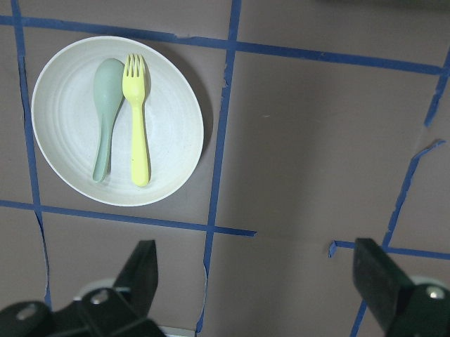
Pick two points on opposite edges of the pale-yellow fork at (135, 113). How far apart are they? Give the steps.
Actual size ≈ 15.6 cm
Edge pixels: (134, 54), (137, 185)
Size in pixels = sqrt((137 - 134)^2 + (185 - 54)^2) = 131 px
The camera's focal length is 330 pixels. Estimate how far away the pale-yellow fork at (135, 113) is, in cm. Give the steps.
Distance from the camera = focal length * actual size / size in pixels = 330 * 15.6 / 131 = 39.3 cm
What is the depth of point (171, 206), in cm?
44.1
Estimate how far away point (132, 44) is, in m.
0.350
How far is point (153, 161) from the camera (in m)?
0.414
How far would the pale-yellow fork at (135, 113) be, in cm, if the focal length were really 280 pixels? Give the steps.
Distance from the camera = focal length * actual size / size in pixels = 280 * 15.6 / 131 = 33.3 cm
